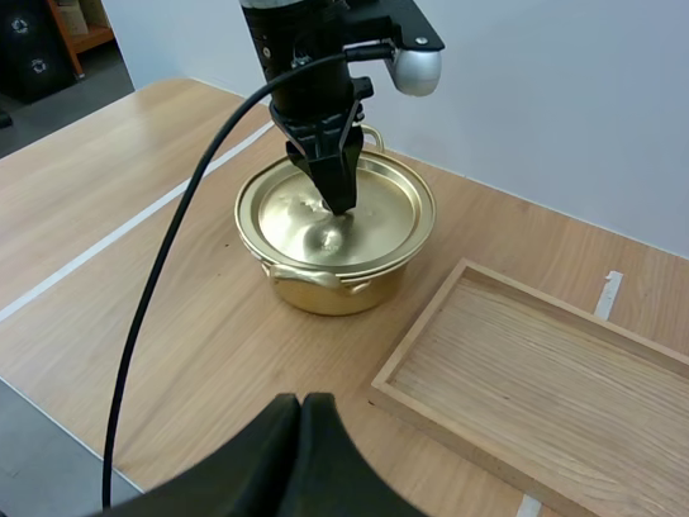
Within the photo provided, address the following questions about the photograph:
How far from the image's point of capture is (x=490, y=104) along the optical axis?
19.83 inches

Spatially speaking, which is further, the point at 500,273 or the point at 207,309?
the point at 500,273

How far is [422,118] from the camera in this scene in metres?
0.56

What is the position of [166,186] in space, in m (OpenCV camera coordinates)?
(-0.200, -0.080, 0.562)

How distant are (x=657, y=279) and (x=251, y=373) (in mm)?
390

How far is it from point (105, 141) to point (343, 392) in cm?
46.1

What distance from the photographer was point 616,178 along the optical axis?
0.47 meters

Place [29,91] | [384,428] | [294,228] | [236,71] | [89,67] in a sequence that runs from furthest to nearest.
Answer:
[89,67] → [29,91] → [236,71] → [294,228] → [384,428]

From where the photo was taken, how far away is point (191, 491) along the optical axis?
0.07 meters

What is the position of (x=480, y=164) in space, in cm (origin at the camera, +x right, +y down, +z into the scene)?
(15.4, -10.6, 55.4)

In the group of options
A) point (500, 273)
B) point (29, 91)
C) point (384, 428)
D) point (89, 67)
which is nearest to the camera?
point (384, 428)

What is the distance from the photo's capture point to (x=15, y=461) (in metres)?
1.07

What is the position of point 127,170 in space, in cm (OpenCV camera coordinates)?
(-25.3, -10.2, 58.3)

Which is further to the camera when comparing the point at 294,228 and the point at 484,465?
the point at 294,228

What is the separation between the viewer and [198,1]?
2.099ft

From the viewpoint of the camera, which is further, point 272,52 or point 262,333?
point 262,333

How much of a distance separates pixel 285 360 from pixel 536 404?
19.8cm

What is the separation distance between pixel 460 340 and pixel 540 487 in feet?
0.42

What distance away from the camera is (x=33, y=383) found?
38.4 centimetres

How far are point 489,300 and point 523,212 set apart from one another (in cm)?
14.8

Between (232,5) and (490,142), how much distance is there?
35.6cm

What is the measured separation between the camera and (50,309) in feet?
1.43

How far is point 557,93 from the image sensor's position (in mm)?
458
